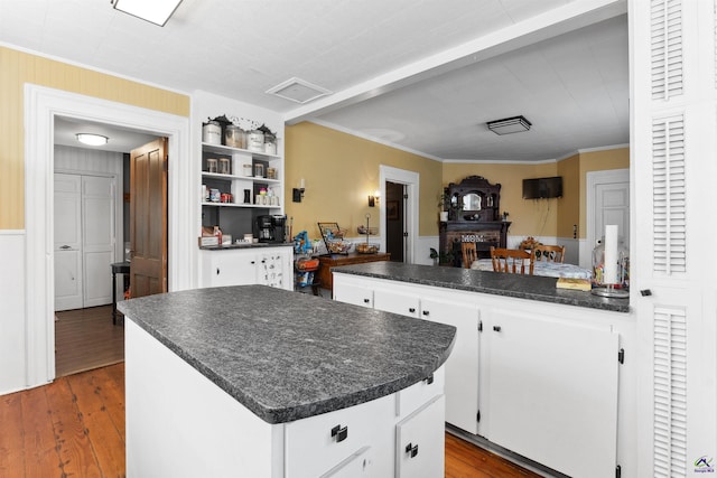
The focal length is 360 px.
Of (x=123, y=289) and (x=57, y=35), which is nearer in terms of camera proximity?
(x=57, y=35)

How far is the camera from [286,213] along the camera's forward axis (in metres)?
4.60

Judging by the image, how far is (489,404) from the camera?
1980 millimetres

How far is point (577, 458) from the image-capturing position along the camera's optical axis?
170 cm

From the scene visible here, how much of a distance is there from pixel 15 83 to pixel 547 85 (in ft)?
15.6

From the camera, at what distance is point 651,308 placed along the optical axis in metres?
1.45

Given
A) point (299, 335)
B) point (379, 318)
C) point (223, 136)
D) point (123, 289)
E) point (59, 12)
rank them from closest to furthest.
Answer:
point (299, 335) → point (379, 318) → point (59, 12) → point (223, 136) → point (123, 289)

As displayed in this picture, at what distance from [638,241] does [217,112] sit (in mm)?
3807

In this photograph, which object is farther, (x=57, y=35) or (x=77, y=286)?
(x=77, y=286)

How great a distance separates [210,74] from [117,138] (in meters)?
2.36

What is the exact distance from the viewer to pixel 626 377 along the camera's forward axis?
156 centimetres

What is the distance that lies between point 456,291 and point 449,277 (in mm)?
233

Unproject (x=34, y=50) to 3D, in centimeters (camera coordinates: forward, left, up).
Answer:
(286, 258, 149)

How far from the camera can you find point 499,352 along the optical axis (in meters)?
1.93

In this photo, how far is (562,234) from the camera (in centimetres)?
721

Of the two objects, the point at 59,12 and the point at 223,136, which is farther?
the point at 223,136

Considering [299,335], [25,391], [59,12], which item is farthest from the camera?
[25,391]

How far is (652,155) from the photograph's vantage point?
1.44 meters

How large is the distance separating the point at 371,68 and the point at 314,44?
0.65 m

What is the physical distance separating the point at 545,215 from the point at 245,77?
6.54m

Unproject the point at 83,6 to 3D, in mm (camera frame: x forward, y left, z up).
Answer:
(2307, 1763, 1494)

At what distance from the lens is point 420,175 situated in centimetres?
705

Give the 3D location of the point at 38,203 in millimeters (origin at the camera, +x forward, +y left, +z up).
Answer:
(2898, 2576, 289)
